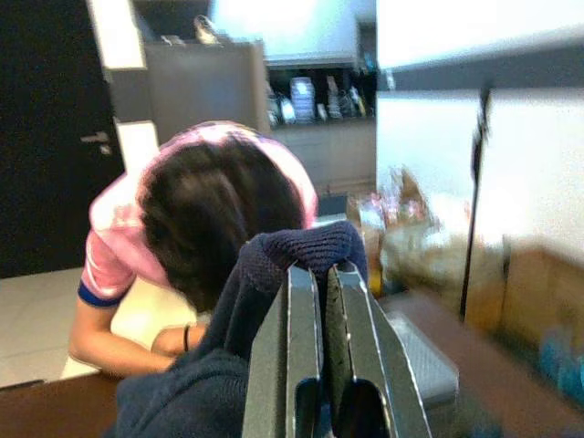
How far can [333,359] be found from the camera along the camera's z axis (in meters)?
0.071

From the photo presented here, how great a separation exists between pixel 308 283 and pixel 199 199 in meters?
0.318

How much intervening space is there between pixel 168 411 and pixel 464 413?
20.65 inches

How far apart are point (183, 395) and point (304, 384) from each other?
2.29 inches

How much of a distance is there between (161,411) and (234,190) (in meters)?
0.314

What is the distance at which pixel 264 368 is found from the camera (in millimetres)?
66

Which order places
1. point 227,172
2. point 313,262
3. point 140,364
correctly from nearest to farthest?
point 313,262 → point 227,172 → point 140,364

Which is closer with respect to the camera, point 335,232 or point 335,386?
point 335,386

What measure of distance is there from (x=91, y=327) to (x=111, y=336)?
0.038 meters

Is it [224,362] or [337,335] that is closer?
[337,335]

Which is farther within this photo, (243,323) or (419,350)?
(419,350)

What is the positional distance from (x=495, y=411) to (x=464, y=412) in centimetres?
5.7

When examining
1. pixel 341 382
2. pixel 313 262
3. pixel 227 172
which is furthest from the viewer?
pixel 227 172

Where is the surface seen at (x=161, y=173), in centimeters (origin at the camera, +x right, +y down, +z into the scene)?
(-14.1, -4.7, 39.1)

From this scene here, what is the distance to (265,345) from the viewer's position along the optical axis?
0.070 meters

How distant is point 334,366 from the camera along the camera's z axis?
7.0 cm

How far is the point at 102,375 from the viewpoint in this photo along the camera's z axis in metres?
0.629

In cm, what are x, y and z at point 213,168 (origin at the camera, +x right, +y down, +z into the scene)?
(-8.9, -5.4, 40.3)

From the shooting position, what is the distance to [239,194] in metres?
0.408

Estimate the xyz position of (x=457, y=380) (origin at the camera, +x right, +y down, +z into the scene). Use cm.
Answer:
(22.2, 22.2, 50.5)

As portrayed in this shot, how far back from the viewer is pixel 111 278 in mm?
623

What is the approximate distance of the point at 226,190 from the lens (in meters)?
0.396

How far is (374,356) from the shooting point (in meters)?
0.065
